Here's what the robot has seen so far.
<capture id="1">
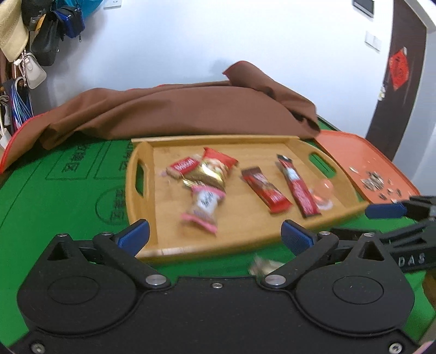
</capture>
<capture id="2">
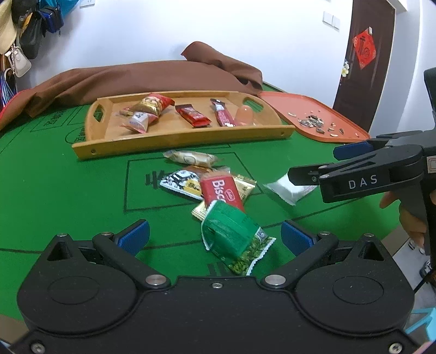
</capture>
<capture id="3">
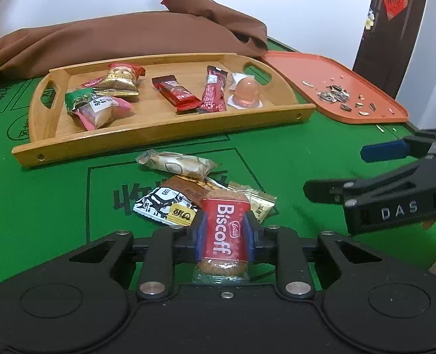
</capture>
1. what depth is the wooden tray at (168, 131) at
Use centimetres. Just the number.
25.1
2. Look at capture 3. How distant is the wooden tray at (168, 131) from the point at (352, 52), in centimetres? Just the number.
147.9
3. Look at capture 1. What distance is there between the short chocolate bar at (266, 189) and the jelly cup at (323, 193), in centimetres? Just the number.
9.4
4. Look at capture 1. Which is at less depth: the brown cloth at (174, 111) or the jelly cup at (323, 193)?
jelly cup
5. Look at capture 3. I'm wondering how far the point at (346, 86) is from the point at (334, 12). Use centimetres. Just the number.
90.9
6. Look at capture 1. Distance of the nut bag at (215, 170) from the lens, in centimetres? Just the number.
28.3
